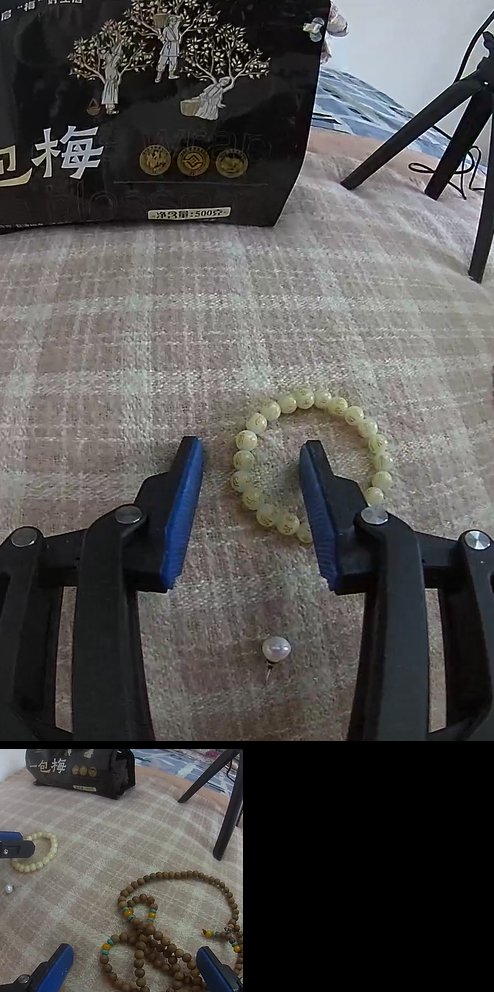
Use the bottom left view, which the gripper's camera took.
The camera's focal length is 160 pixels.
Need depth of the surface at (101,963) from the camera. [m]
0.097m
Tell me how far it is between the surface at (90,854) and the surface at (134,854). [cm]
4.4cm
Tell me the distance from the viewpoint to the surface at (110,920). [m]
0.122m
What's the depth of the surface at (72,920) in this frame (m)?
0.120m
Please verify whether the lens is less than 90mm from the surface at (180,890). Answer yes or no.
No
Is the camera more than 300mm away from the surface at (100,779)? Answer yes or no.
No
